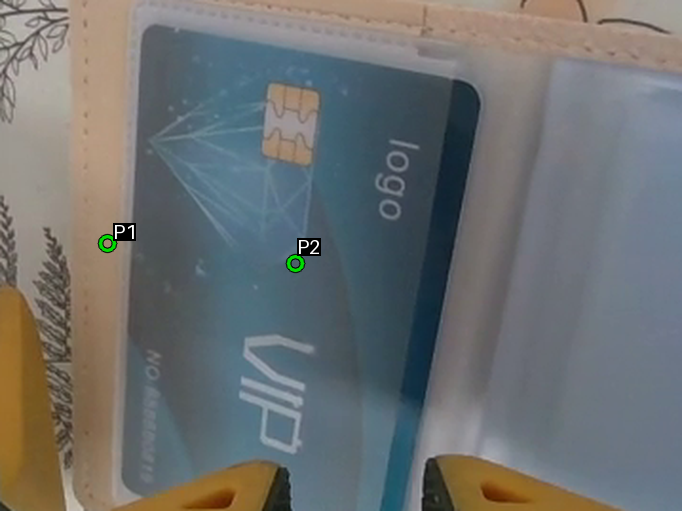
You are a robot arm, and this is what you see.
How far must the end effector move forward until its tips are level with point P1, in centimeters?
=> 5.2 cm
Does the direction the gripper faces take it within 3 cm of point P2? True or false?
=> True
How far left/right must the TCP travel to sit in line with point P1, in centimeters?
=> Left by 4.6 cm
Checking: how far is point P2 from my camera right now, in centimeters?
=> 11.6 cm
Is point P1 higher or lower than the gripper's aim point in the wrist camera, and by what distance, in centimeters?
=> Up by 0.8 cm
